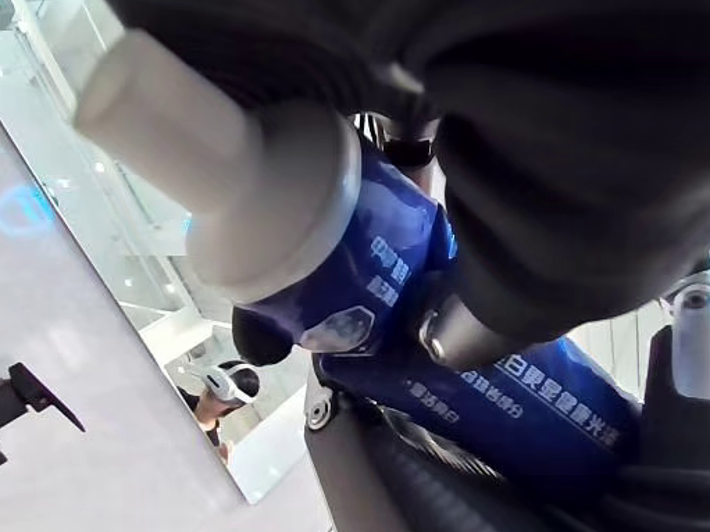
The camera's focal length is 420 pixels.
### What's nearer the camera in this picture, the spot at pixel (539, 441) or the spot at pixel (0, 170)? Reply in plain English.
Going with the spot at pixel (539, 441).

### Please tell me the depth of the spot at pixel (329, 293) as seen from the camera. Round it. Reply in plain English.
3 inches, roughly.

### the camera and the spot at pixel (678, 477) less than 1 inch apart?
no

### Now determine: the spot at pixel (591, 232) or the spot at pixel (502, 370), which is farther from the camera? Reply in plain English.
The spot at pixel (502, 370) is farther.

### Estimate, in the real 3D scene, the distance from the spot at pixel (0, 170) to the spot at pixel (539, 441). Round it. Reply in plain English.
Close to 22 inches.

### distance camera the spot at pixel (317, 175)
Round it. Reply in plain English.
Its depth is about 3 inches.

